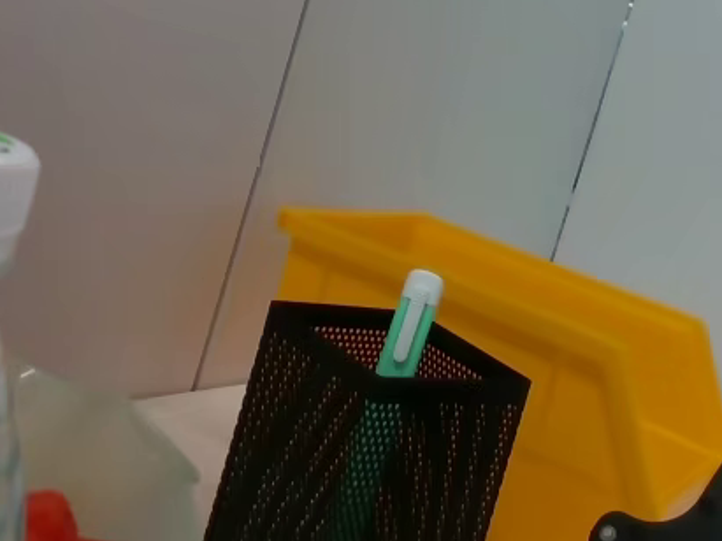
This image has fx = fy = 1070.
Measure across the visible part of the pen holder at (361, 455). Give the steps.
Actual size ≈ 9.7 cm
Opposite edges: (242, 409), (502, 484)
Size in the image = √((502 - 242)² + (484 - 409)²) = 271 px
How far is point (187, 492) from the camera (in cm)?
34.5
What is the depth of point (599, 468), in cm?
44.6
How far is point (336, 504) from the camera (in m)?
0.351
